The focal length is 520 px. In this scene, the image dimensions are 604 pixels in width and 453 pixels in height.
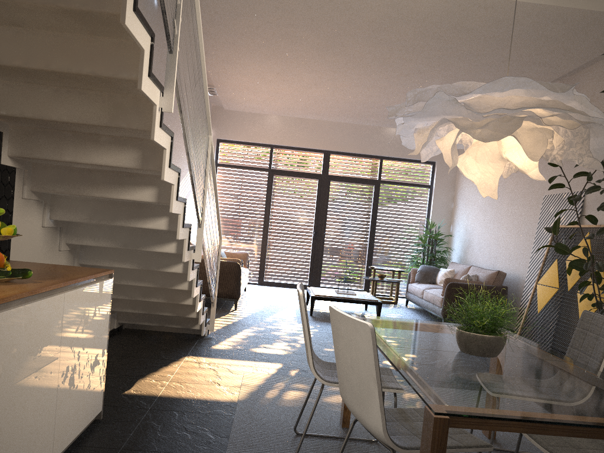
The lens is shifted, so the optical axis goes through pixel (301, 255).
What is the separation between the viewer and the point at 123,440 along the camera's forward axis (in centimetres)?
282

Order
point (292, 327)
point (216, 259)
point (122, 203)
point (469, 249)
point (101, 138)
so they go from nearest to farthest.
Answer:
point (101, 138), point (122, 203), point (216, 259), point (292, 327), point (469, 249)

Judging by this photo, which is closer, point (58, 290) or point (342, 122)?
point (58, 290)

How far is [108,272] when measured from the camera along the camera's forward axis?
9.66ft

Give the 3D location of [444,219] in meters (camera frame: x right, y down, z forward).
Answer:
(2.76, -0.70, 10.12)

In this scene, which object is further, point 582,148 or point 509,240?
point 509,240

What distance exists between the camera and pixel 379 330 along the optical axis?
2.87 metres

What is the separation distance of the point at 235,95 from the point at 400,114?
7210 mm

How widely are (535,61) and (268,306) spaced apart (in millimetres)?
4872

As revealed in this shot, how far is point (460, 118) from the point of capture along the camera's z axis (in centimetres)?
225

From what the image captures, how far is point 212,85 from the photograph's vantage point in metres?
8.94

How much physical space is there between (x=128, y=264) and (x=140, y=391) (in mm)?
1016

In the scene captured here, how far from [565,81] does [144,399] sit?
21.5 feet

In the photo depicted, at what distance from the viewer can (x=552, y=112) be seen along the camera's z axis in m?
2.31

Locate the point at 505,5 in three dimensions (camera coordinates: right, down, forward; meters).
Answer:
(1.83, -2.26, 4.71)

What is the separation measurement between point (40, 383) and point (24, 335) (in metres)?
0.30

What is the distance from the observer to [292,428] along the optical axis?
320cm

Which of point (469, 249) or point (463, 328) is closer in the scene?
point (463, 328)

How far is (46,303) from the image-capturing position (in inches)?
85.3

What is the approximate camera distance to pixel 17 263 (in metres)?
2.87

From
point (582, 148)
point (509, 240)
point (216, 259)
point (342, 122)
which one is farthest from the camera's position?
point (342, 122)

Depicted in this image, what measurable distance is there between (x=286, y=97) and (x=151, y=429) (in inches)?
270

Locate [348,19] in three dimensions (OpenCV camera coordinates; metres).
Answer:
(0.48, -2.42, 5.37)
